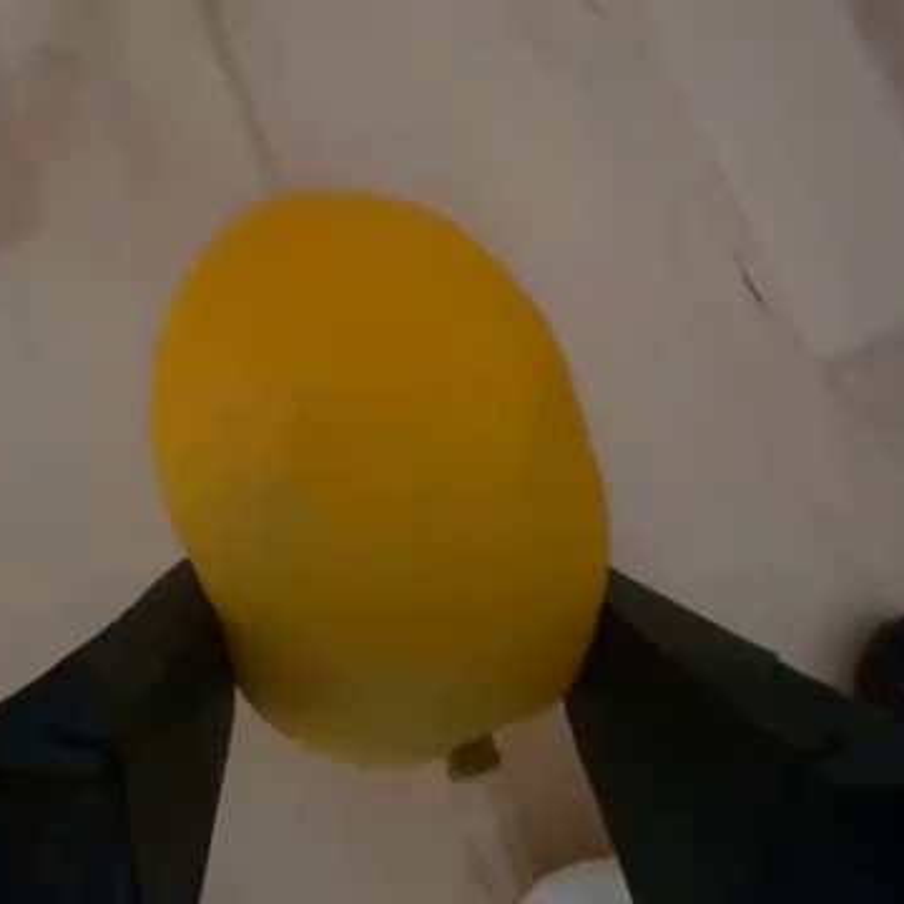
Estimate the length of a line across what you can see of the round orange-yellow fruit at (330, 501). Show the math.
Physical span ≈ 4.6 cm
Edges: (188, 550), (580, 415)
Apparent span = sqrt((580 - 188)^2 + (550 - 415)^2) = 415 px
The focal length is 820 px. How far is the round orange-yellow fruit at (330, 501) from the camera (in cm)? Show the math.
Depth = focal length * physical span / apparent span = 820 * 4.6 / 415 = 9.1 cm
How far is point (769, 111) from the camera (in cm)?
17.5
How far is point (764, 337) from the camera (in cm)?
16.8
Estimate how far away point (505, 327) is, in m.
0.089
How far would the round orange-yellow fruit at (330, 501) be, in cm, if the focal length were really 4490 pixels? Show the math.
Depth = focal length * physical span / apparent span = 4490 * 4.6 / 415 = 49.8 cm
